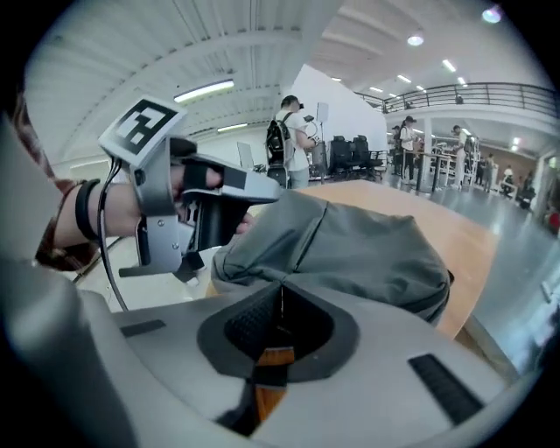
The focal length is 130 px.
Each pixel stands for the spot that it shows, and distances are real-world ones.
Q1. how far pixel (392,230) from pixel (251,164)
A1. 5266 millimeters.

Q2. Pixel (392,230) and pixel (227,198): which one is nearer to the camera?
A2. Pixel (227,198).

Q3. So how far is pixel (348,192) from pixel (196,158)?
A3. 848 millimeters.

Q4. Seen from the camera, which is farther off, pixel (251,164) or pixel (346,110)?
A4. Pixel (251,164).

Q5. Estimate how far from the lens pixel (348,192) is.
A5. 779 millimeters.

